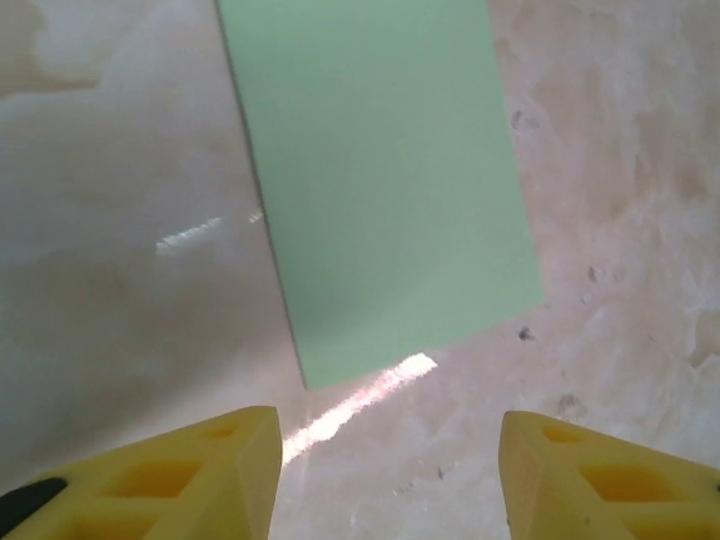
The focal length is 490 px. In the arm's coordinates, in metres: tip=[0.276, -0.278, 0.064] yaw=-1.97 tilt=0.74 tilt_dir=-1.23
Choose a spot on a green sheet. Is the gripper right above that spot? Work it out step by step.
Green sheet: pixel (361, 46)
Where the gripper would land: (285, 378)
Gap right in the picture ≈ 0.022 m
Gap up in the picture ≈ 0.098 m
Picture right, in the arm's axes = (cos(yaw), sin(yaw)) = (cos(-1.97), sin(-1.97)) = (-0.389, -0.921)
Picture up, in the arm's axes = (-sin(yaw), cos(yaw)) = (0.921, -0.389)
Move = gap right · picture right + gap up · picture up = 0.022 · (-0.389, -0.921) + 0.098 · (0.921, -0.389) = (0.082, -0.058) m
Goal = tip + move = (0.276, -0.278) + (0.082, -0.058) = (0.358, -0.336) m
Distance to move = √(0.082² + (-0.058)²) = 0.100 m
Lined up (within 0.02 m)? 0.100 ≥ 0.02, so no
